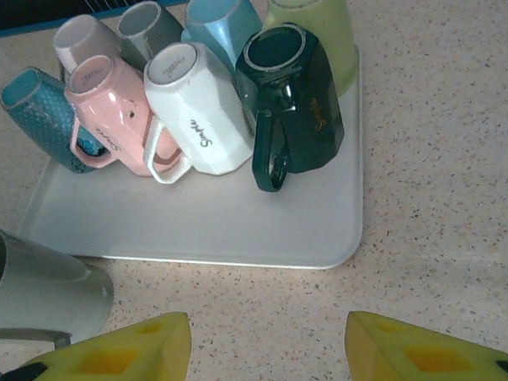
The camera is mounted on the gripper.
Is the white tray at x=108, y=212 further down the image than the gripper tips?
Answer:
No.
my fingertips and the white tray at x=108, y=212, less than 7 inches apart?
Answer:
No.
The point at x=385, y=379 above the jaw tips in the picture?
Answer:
No.
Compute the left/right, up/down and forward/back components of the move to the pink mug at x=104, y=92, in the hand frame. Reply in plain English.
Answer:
Getting the fingertips onto the pink mug at x=104, y=92 requires moving 5.4 inches to the left, 1.4 inches up and 8.9 inches forward.
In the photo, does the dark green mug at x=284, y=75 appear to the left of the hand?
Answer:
No.
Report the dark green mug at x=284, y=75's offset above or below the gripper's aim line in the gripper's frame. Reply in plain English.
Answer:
The up/down move of the end effector in its own frame that lines it up with the dark green mug at x=284, y=75 is 2.1 inches up.
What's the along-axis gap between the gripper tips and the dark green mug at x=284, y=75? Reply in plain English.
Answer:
Ignoring sideways offset, the dark green mug at x=284, y=75 is ahead of the fingertips along the gripper's axis by 7.0 inches.
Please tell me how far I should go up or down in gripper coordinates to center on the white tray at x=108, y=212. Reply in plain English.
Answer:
In the end effector's frame, the vertical correction needed to align with the white tray at x=108, y=212 is 3.8 inches down.
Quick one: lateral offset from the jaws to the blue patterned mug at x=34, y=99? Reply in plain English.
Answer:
The sideways correction needed to align the end effector with the blue patterned mug at x=34, y=99 is 8.9 inches to the left.
